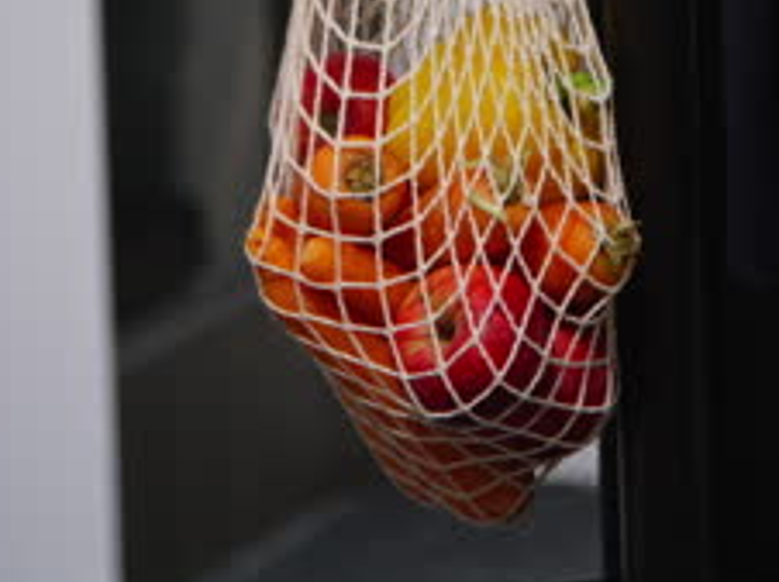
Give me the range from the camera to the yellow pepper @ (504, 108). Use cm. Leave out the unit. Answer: 162
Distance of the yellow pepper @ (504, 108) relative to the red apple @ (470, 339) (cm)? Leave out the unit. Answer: 10
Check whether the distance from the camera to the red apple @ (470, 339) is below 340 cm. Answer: yes
